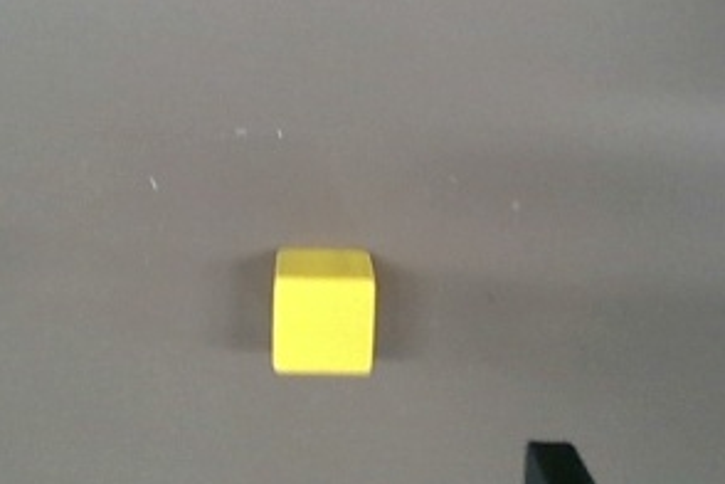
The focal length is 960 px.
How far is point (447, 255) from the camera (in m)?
0.515
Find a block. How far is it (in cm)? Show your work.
Position in the image: (326, 312)
Opposite edges: (324, 250), (324, 376)
Span in the image = 376 - 250 = 126 px
Physical span ~ 6.5 cm
Depth = focal length * physical span / span in the image = 960 * 6.5 / 126 = 49.5 cm
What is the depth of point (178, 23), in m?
0.492
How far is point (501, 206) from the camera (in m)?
0.509
